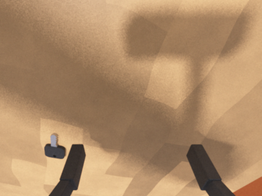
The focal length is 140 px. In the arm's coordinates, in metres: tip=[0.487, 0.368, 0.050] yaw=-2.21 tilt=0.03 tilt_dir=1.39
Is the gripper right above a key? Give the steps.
Key: pixel (54, 148)
Where the gripper would land: (135, 130)
Offset right in the picture ~ -0.092 m
Offset up in the picture ~ -0.031 m
Picture right, in the arm's axes = (cos(yaw), sin(yaw)) = (cos(-2.21), sin(-2.21)) = (-0.597, -0.803)
Picture up, in the arm's axes = (-sin(yaw), cos(yaw)) = (0.803, -0.597)
Move = offset right * picture right + offset up * picture up = -0.092 * (-0.597, -0.803) + (-0.031) * (0.803, -0.597) = (0.030, 0.092) m
Target = tip + move = (0.487, 0.368) + (0.030, 0.092) = (0.517, 0.460) m
Distance to move = sqrt(0.030**2 + 0.092**2) = 0.097 m
Lined up (within 0.02 m)? 0.097 >= 0.02, so no
